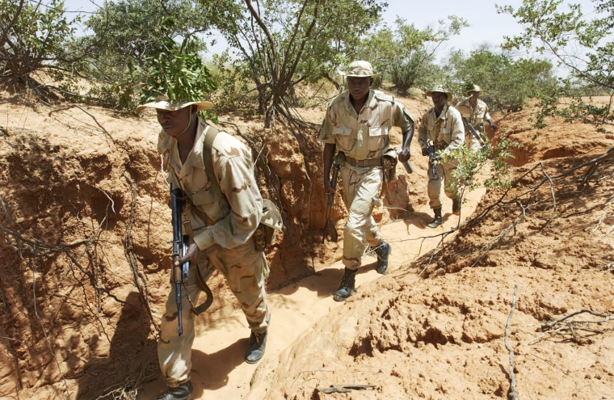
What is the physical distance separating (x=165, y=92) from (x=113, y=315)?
197cm

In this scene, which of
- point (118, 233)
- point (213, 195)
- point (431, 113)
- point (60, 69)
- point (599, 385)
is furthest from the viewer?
point (431, 113)

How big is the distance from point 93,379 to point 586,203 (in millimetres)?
4165

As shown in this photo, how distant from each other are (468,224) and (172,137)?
276 cm

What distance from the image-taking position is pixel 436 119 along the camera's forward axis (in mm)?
6258

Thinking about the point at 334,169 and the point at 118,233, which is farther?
the point at 334,169

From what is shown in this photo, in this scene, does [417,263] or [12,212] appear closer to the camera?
[12,212]

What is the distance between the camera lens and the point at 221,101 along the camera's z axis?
5.39m

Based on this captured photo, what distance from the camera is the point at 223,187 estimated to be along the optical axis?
2777mm

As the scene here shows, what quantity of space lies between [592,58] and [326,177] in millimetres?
3141

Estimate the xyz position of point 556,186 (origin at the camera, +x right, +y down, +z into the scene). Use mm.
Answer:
(2229, -123, 3627)

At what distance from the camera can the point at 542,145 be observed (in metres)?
7.55

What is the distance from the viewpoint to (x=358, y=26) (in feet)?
22.3

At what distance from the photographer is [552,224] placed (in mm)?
3117

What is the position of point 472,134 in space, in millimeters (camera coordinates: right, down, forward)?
(2976, -1179, 7305)

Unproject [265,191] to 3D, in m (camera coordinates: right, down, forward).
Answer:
(-0.49, -0.10, 4.81)

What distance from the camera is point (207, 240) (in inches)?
112

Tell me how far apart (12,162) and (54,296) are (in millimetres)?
1085

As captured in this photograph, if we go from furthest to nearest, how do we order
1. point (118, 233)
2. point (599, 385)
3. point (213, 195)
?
point (118, 233) → point (213, 195) → point (599, 385)

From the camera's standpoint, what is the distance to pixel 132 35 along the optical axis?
682 centimetres

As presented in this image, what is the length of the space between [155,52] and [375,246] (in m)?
3.60

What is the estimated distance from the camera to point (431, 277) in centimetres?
330

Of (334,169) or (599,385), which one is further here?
(334,169)
